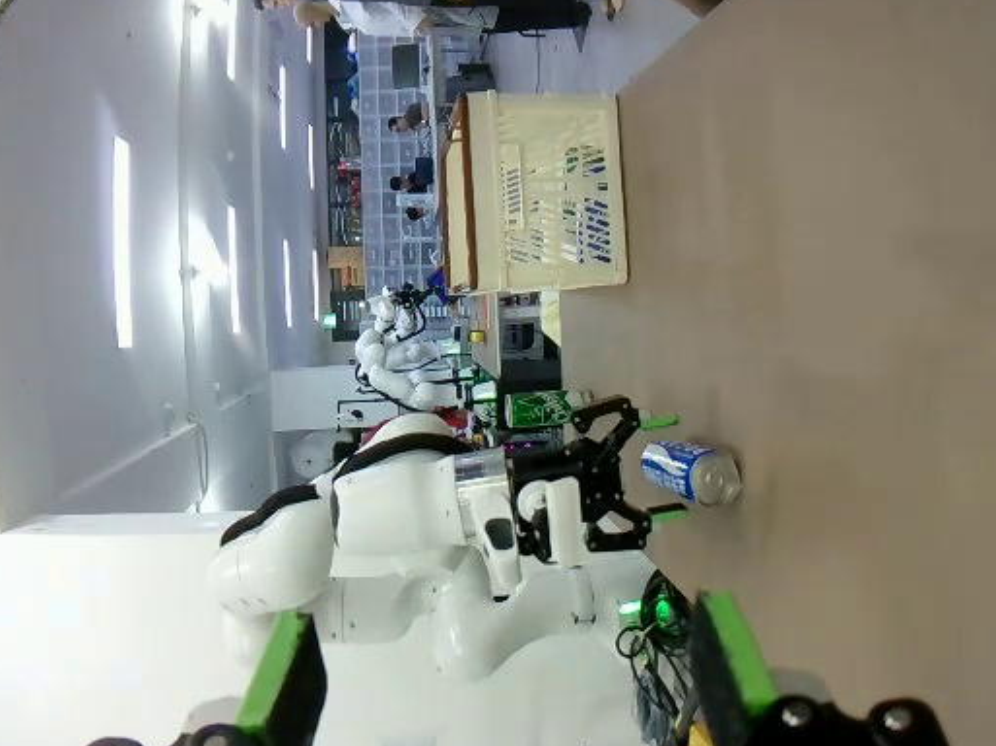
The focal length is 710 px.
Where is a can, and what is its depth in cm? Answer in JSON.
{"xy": [699, 471], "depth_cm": 56.6}
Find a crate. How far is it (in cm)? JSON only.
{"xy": [532, 195], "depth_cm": 80.3}
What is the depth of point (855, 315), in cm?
40.2
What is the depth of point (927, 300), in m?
0.326
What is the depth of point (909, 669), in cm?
34.3
